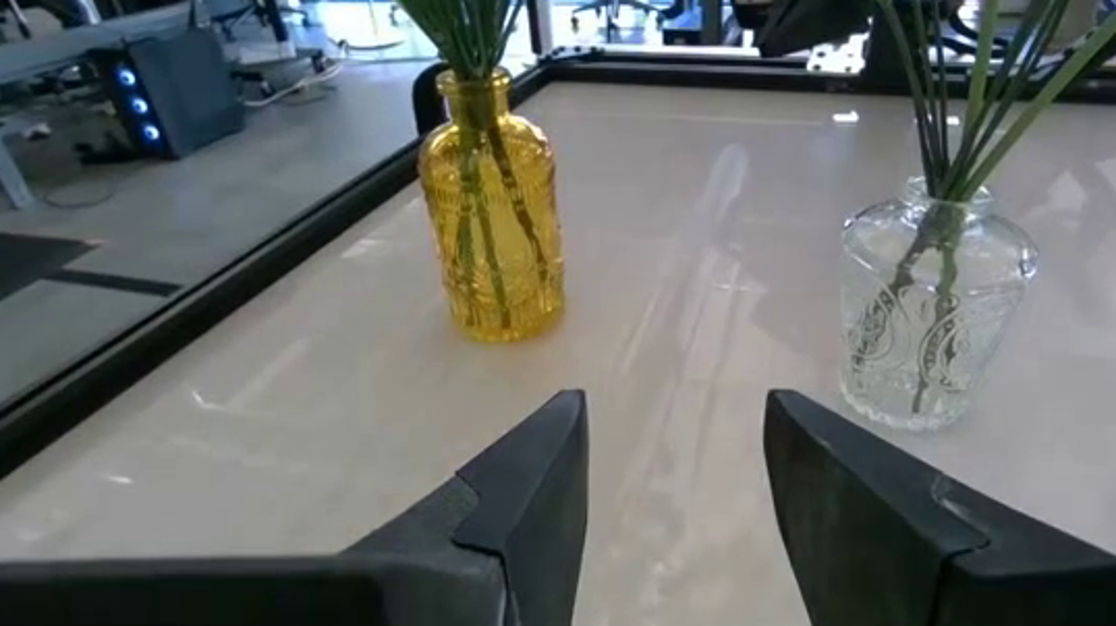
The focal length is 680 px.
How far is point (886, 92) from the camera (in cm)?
67.3
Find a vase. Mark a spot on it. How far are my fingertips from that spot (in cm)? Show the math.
Where the fingertips would meet: pixel (677, 424), depth ≈ 11.0 cm
Vase: pixel (486, 156), depth ≈ 30.6 cm
Forward = object depth − fingertip depth = 30.6 − 11.0 = 19.6 cm
Right of the fingertips ≈ -6.9 cm
Down from the fingertips ≈ -8.8 cm
Total distance = √(forward² + right² + down²) = √(19.6² + (-6.9)² + (-8.8)²) = 22.6 cm
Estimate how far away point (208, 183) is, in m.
2.714
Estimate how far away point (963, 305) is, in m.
0.246
